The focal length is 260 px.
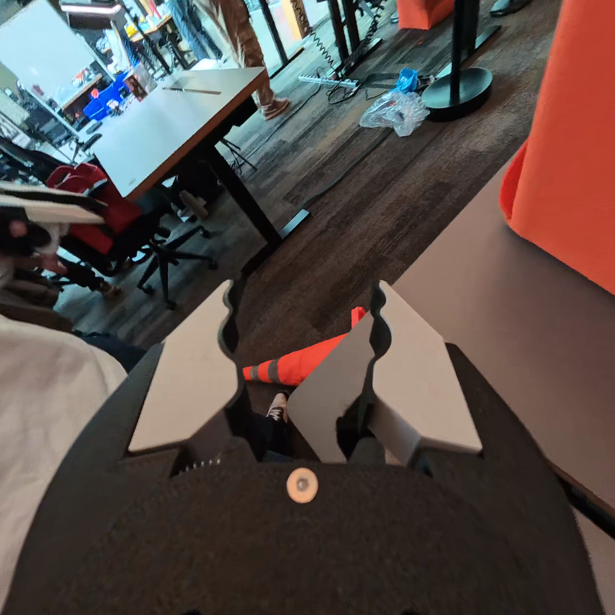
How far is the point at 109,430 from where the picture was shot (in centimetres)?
6.3

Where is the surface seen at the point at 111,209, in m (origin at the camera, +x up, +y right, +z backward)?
(0.483, -0.964, -1.270)

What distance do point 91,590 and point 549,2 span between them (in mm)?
3075

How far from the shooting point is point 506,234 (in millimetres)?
370

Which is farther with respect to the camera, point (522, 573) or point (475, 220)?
point (475, 220)

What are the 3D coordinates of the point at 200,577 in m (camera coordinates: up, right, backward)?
(-0.041, -0.016, -0.039)

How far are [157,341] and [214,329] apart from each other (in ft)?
5.943

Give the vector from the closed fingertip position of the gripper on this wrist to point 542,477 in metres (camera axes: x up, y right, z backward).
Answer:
(-0.051, 0.050, 0.098)

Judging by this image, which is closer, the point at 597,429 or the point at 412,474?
the point at 412,474

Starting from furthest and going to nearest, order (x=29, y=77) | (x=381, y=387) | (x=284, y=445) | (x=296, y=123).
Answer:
(x=29, y=77) > (x=296, y=123) > (x=284, y=445) > (x=381, y=387)

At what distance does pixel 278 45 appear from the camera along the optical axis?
9.543 feet

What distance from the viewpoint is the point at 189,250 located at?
1988mm

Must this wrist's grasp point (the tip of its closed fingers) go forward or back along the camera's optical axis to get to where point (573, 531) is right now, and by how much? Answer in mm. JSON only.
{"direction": "back", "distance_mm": 105}

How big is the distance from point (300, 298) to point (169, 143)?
0.868m

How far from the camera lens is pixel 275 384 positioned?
3.867 feet

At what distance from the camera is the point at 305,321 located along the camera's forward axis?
1.276 m

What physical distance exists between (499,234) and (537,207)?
84mm

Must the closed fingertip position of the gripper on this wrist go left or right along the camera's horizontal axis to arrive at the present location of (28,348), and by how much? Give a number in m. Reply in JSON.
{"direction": "left", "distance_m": 0.241}

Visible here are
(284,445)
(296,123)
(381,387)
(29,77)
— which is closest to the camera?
(381,387)

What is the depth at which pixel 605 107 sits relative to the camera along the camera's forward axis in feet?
0.606

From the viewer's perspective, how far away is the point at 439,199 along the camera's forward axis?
1.297m

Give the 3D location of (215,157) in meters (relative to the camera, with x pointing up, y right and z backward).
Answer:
(0.657, -0.403, -1.129)

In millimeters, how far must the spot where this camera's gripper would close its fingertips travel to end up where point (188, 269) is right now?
1952

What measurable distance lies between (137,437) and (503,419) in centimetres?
9.0

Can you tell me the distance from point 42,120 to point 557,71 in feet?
21.235

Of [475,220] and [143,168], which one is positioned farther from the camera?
[143,168]

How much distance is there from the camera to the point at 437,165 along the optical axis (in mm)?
1408
